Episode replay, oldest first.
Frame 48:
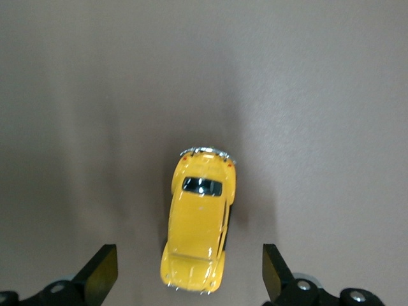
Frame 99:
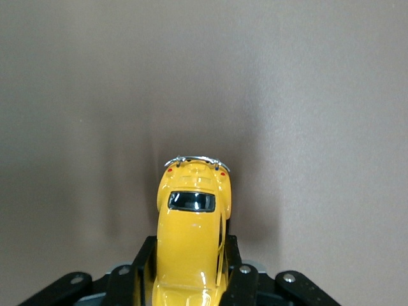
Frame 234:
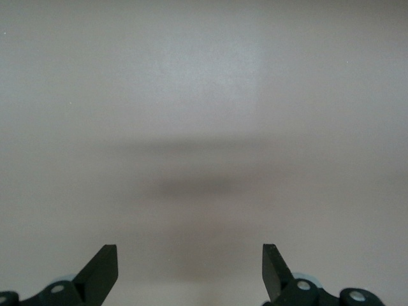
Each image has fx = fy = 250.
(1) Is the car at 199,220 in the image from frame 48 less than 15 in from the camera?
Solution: Yes.
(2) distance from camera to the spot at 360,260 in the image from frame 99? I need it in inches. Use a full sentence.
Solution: Looking through the camera, the spot at 360,260 in the image from frame 99 is about 6.1 in away.
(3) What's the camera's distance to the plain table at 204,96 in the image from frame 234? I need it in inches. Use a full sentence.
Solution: The plain table at 204,96 in the image from frame 234 lies at roughly 19.7 in from the camera.
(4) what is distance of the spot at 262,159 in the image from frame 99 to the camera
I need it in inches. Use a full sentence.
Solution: The spot at 262,159 in the image from frame 99 sits 6.3 in from the camera.
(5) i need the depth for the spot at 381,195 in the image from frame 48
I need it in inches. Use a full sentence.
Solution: The estimated depth of the spot at 381,195 in the image from frame 48 from the camera is 6.9 in.
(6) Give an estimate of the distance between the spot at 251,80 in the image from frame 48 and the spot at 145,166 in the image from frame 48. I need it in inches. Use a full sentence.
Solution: Going straight from the spot at 251,80 in the image from frame 48 to the spot at 145,166 in the image from frame 48 covers 4.0 in.
